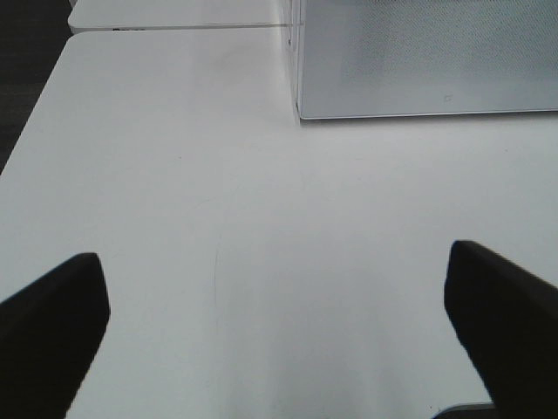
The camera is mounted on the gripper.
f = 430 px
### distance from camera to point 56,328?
9.7 centimeters.

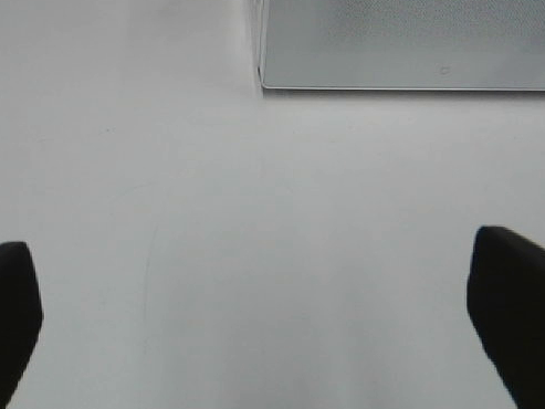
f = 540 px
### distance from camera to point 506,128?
49.9 centimeters.

